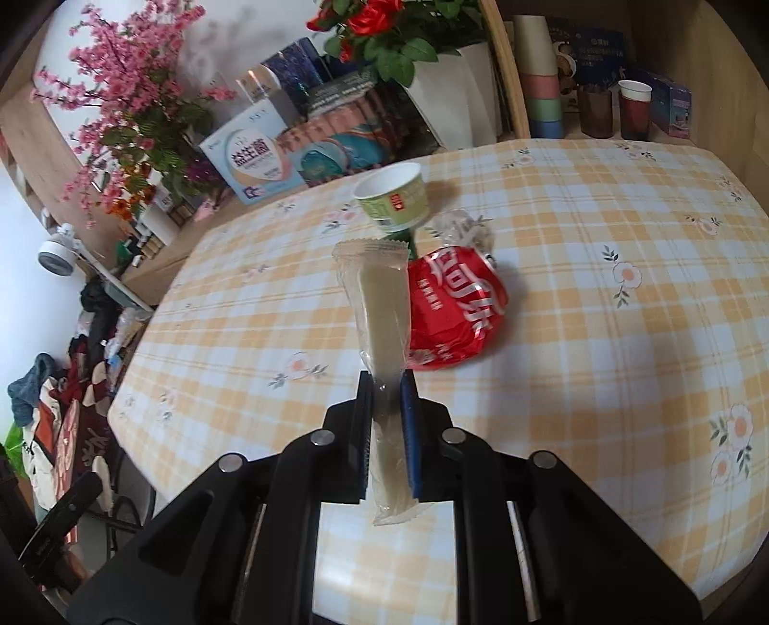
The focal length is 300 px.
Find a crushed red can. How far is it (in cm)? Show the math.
Pixel: (457, 293)
Edges: (457, 363), (458, 246)
Size in pixels = √((458 − 457)² + (363 − 246)²) = 117 px
True size ≈ 8.6 cm
Depth = focal length × true size ÷ size in pixels = 300 × 8.6 ÷ 117 = 22.1 cm
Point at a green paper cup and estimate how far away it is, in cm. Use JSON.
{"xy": [393, 196], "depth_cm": 29.4}
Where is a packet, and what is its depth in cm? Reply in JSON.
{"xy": [372, 274], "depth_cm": 11.7}
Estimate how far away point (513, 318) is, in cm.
22.1
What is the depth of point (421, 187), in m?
0.307
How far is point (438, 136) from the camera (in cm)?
46.3
